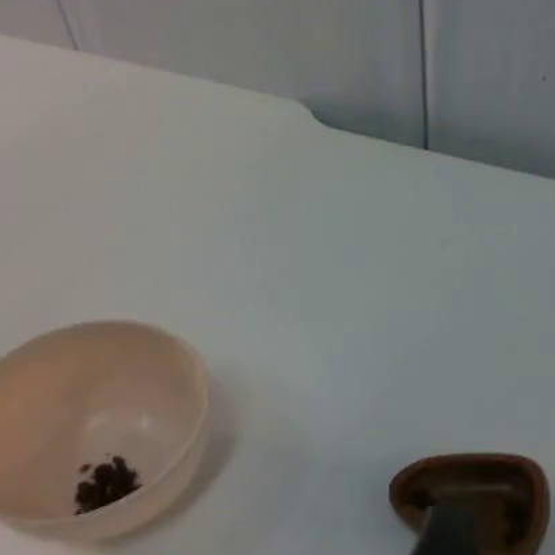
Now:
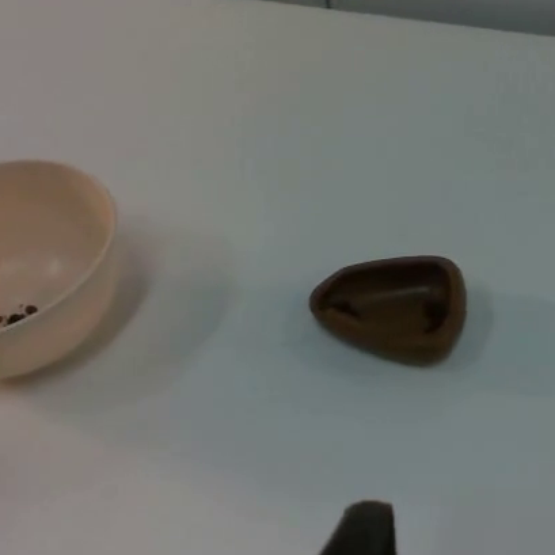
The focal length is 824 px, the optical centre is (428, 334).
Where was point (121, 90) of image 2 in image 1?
[223, 222]
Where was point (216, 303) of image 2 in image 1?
[296, 475]
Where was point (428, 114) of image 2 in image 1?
[521, 275]
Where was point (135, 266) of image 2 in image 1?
[220, 424]
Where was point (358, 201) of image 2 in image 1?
[445, 370]
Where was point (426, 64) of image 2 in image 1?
[523, 217]
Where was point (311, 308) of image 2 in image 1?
[390, 497]
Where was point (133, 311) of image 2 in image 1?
[215, 476]
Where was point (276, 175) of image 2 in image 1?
[365, 332]
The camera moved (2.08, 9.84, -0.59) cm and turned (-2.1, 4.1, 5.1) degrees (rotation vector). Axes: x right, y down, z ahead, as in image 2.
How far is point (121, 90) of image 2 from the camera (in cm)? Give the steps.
Same point in image 1: (223, 222)
Lens distortion: small
With the camera's turn undone = (223, 222) rotated by (2.1, -4.1, -5.1) degrees = (147, 210)
Disparity in y = 210 - 90 = 120 px
Pixels from centre = 210 - 334 = -124 px
Depth = (focal length · move down - pixels from centre · move ahead) / disparity = (824 · 9.84 - (-124) · (-0.59)) / 120 = (8108.16 - 73.16) / 120 = 8035 / 120 = 67.0 cm
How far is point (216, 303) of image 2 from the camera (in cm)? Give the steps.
Same point in image 1: (296, 475)
Lens distortion: small
With the camera's turn undone = (296, 475) rotated by (2.1, -4.1, -5.1) degrees = (248, 460)
Disparity in y = 460 - 303 = 157 px
Pixels from centre = 460 - 334 = 126 px
Depth = (focal length · move down - pixels from centre · move ahead) / disparity = (824 · 9.84 - 126 · (-0.59)) / 157 = (8108.16 - (-74.34)) / 157 = 8182.5 / 157 = 52.1 cm
